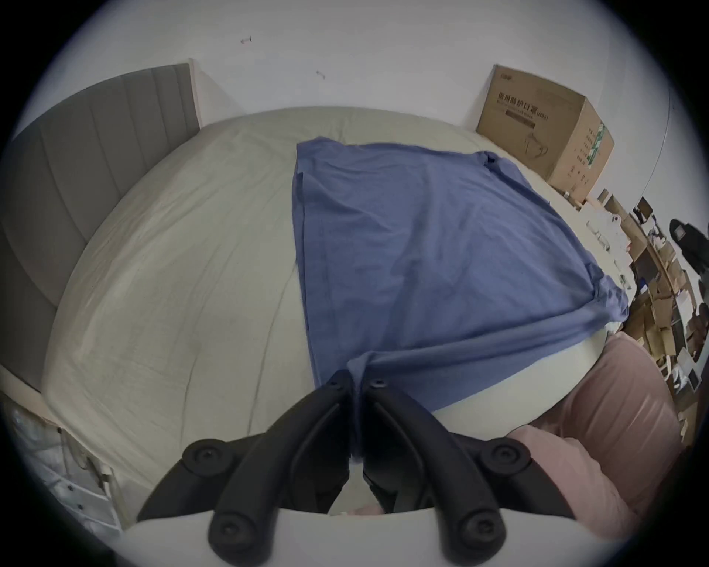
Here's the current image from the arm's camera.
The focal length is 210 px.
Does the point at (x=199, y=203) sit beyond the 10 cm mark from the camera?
Yep
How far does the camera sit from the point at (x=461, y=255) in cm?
Around 20.7 cm
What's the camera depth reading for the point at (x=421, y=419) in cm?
Around 6.1 cm
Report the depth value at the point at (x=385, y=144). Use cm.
Around 37.1 cm
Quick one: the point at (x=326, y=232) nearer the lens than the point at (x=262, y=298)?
Nope
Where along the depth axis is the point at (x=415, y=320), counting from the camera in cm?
Around 15.9 cm
